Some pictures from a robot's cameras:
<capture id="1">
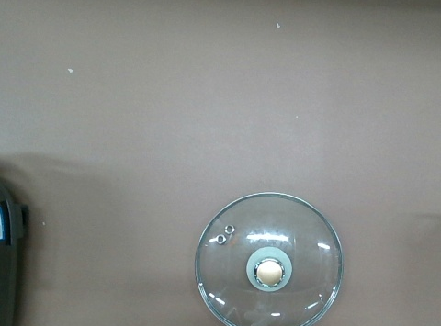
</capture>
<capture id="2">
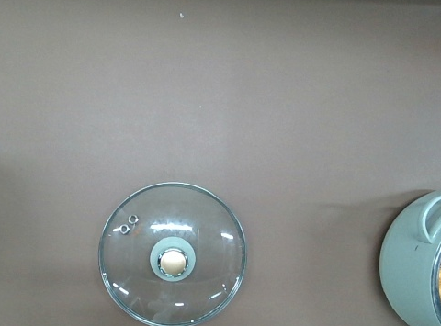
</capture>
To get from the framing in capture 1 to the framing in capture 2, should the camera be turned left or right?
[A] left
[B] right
[B] right

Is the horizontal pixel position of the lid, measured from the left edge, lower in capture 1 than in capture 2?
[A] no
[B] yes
[A] no

